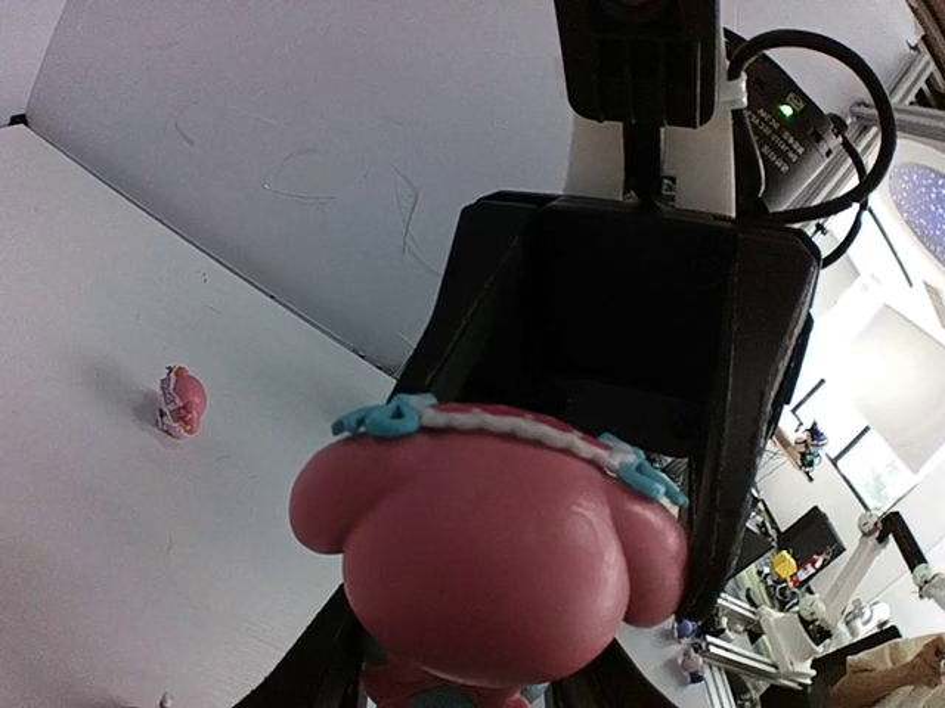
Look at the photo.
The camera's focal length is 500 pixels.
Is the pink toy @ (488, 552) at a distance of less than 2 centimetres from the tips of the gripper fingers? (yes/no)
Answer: no
